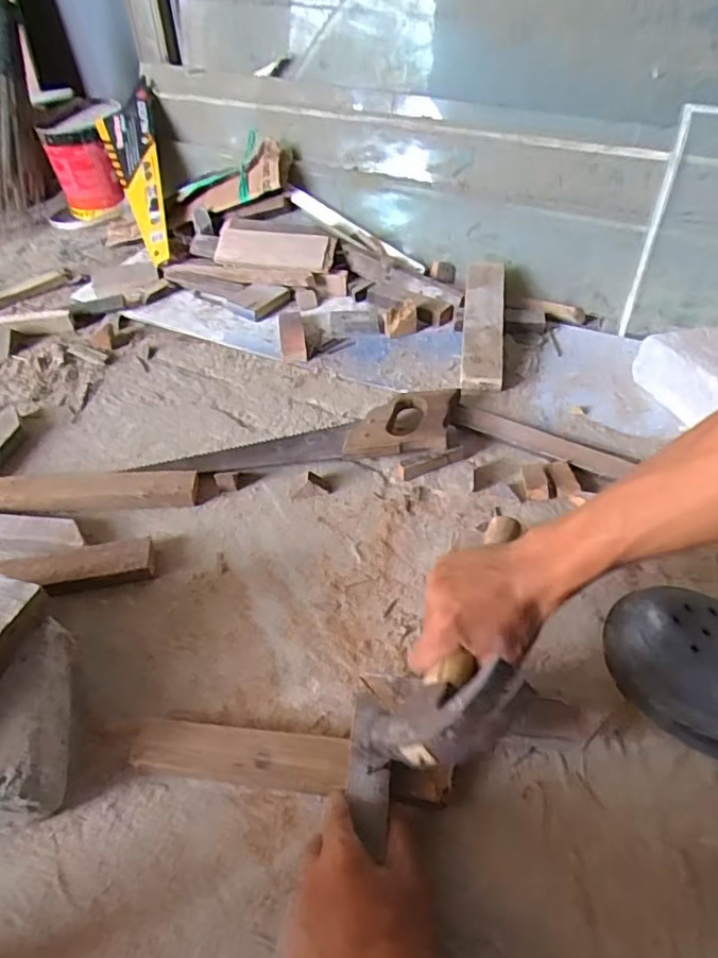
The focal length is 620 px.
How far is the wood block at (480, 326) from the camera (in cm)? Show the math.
Edges: (486, 262), (481, 391)
Actual size ≈ 17.0 cm
Apparent size = √((486 - 481)² + (391 - 262)²) = 129 px
Distance from the camera = focal length · actual size / apparent size = 620 · 17.0 / 129 = 81.7 cm
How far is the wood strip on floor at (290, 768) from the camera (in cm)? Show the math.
Edges: (133, 743), (451, 780)
Actual size ≈ 24.4 cm
Apparent size = √((451 - 133)² + (780 - 743)²) = 320 px
Distance from the camera = focal length · actual size / apparent size = 620 · 24.4 / 320 = 47.3 cm
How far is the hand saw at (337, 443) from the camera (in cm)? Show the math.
Edges: (132, 469), (447, 434)
Actual size ≈ 36.3 cm
Apparent size = √((447 - 132)² + (469 - 434)²) = 317 px
Distance from the camera = focal length · actual size / apparent size = 620 · 36.3 / 317 = 71.0 cm
